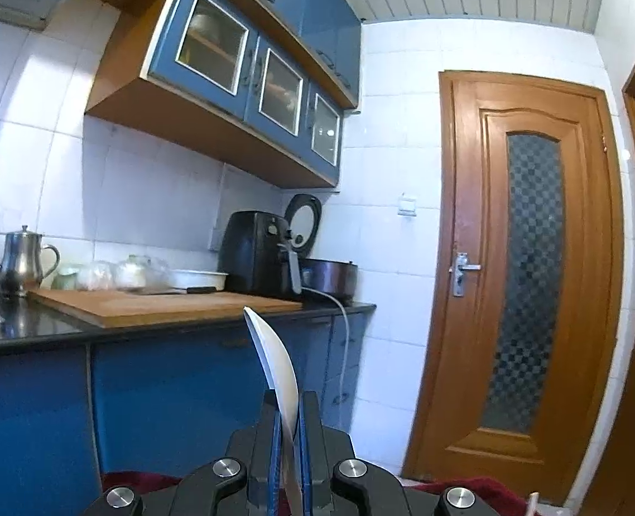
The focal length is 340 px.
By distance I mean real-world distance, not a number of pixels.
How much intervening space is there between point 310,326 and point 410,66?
1.396 meters

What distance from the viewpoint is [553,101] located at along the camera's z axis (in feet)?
3.952

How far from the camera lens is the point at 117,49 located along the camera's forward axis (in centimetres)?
74.5

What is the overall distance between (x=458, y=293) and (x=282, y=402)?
137.1 centimetres

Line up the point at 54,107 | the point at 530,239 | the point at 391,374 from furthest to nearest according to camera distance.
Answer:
the point at 391,374
the point at 530,239
the point at 54,107

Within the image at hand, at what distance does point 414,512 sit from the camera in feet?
0.201

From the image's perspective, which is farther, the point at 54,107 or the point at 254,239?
the point at 254,239

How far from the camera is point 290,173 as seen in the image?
4.769 ft

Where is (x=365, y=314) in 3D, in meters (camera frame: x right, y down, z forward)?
(0.216, 0.250, 1.512)

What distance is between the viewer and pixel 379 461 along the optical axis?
1401 millimetres

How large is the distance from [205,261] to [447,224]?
99.9 centimetres

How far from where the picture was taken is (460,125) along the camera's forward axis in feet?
4.564

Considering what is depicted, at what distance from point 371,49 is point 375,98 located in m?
0.341

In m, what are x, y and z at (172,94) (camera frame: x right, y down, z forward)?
(-0.355, -0.431, 0.755)

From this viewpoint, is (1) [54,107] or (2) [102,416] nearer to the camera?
(2) [102,416]

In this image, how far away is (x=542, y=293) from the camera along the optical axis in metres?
1.195

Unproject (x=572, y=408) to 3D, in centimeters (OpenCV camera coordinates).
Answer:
(110.4, 57.2, 105.9)

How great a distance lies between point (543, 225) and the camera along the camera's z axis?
3.991 feet

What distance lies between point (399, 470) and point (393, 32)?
224.7 cm

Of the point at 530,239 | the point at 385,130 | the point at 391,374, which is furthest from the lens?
the point at 385,130

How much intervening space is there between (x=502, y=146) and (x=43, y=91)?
1671mm

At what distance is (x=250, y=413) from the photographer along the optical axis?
2.486ft

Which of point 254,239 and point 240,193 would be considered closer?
point 254,239
